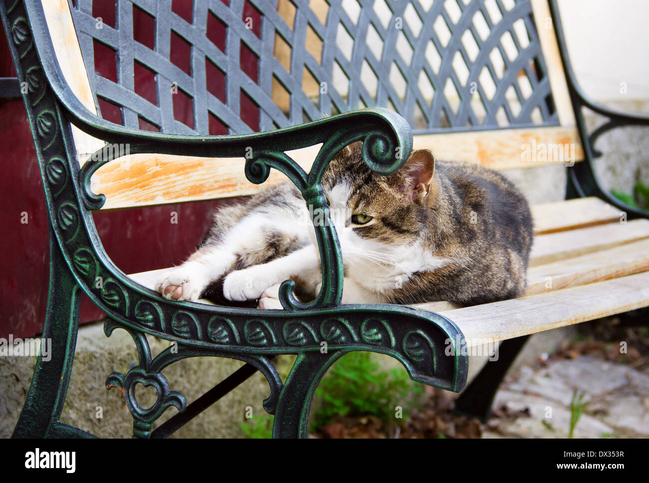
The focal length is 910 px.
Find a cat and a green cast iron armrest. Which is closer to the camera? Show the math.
Cat: at (374, 235), depth ≈ 122.1 cm
Green cast iron armrest: at (268, 155), depth ≈ 105.8 cm
Comparison: 105.8 < 122.1
Closer to the camera: green cast iron armrest
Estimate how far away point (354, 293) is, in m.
1.272
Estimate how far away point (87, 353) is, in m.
1.541
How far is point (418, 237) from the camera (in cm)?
123.0
